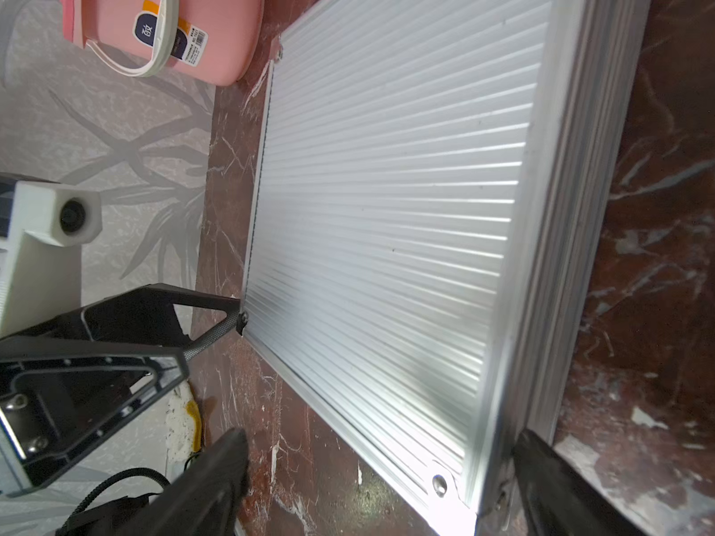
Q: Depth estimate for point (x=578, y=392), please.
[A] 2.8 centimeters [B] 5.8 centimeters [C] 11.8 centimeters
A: [C]
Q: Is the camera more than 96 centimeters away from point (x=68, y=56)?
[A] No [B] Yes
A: [A]
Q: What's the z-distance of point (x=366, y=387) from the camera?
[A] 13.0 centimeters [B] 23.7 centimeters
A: [A]
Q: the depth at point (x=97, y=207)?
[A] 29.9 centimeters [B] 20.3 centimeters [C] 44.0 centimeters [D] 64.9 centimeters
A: [B]
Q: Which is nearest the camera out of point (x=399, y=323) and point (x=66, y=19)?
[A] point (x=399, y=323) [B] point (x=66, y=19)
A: [A]
